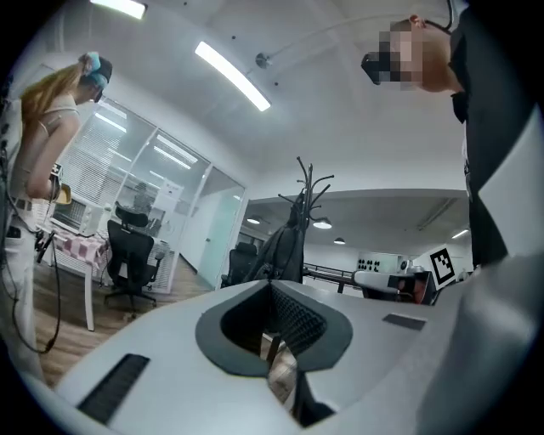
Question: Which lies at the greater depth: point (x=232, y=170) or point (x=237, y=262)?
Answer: Point (x=232, y=170).

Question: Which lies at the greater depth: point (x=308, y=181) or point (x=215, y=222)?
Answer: Point (x=215, y=222).

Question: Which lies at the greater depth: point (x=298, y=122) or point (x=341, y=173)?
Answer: Point (x=298, y=122).

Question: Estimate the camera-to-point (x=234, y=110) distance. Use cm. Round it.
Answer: 197 cm.

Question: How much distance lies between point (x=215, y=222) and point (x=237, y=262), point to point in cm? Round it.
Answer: 142 cm.

